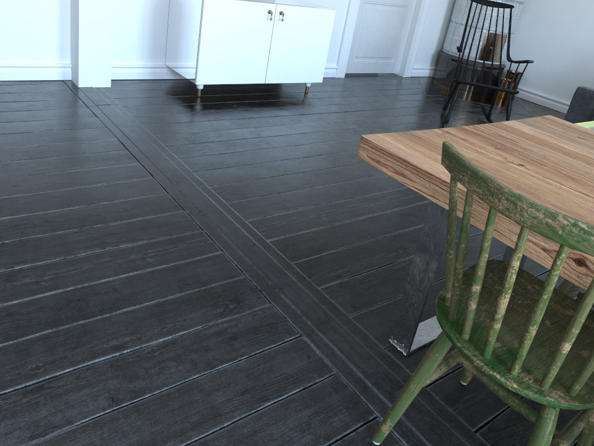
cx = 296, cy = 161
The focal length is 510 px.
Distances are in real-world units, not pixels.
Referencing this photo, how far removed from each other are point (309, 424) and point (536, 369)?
2.01 ft

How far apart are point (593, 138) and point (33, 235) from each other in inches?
79.7

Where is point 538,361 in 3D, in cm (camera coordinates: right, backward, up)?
(50, -105, -41)

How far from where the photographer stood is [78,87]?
3562mm

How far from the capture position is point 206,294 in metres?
1.76

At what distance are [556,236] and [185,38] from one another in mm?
3330

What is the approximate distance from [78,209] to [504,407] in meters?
1.72

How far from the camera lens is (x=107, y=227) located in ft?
6.66

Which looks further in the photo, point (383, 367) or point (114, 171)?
point (114, 171)

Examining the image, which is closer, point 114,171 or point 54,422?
point 54,422

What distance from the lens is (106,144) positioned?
2767mm

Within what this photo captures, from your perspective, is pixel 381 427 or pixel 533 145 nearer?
pixel 381 427

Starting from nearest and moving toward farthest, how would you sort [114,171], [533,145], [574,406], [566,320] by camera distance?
1. [574,406]
2. [566,320]
3. [533,145]
4. [114,171]

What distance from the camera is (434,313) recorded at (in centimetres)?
188

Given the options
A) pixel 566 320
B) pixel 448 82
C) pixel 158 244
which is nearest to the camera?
pixel 566 320

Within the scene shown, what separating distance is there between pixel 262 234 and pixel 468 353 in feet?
4.10

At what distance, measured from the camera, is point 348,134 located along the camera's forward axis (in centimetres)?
362

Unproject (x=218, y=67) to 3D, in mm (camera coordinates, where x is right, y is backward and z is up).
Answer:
(-573, -3748, 696)

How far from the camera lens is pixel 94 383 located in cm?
135

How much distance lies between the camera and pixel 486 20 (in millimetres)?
5478

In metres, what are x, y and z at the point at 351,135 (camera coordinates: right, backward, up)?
(0.38, -3.62, 0.19)

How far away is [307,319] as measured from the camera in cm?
172

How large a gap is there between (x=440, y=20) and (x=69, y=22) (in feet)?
13.3
